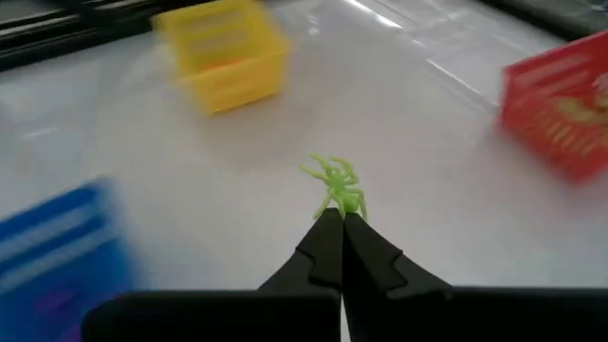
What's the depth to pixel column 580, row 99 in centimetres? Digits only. 31.4
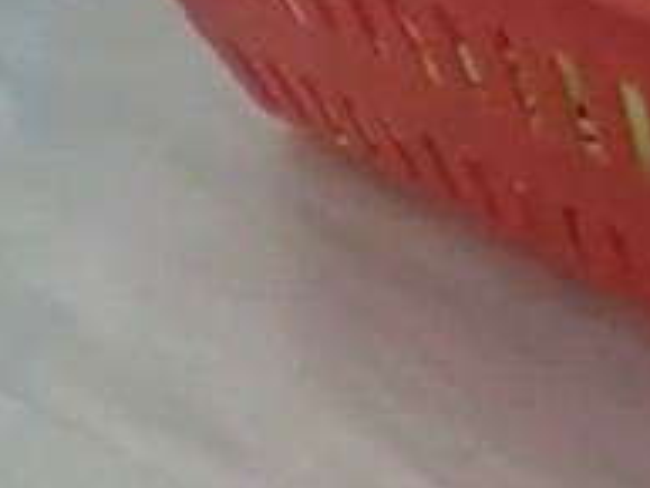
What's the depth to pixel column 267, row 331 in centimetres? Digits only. 15.6
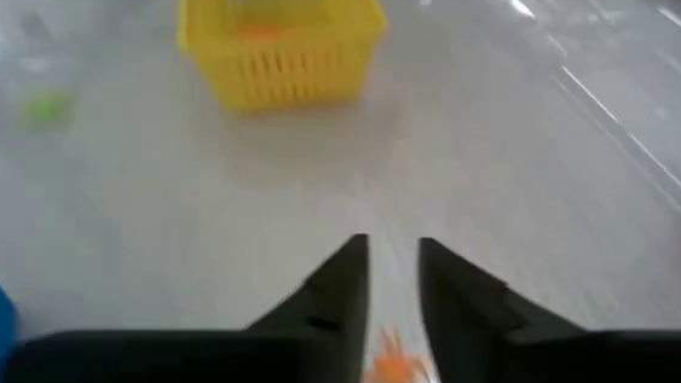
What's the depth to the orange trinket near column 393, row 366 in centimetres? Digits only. 16.8
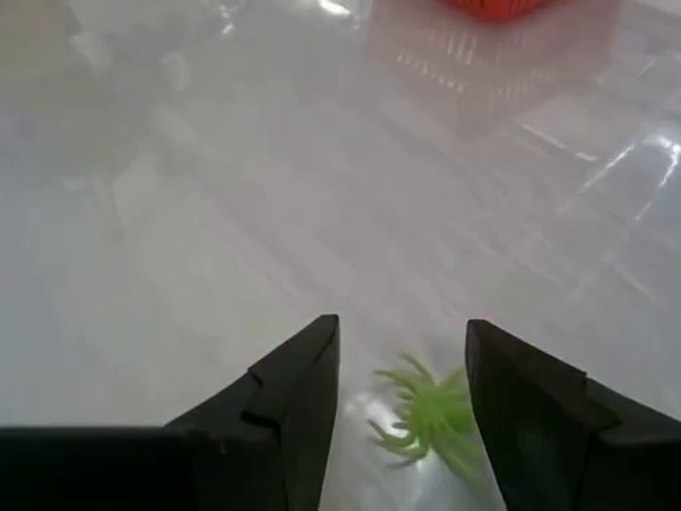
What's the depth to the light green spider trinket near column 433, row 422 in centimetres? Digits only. 11.6
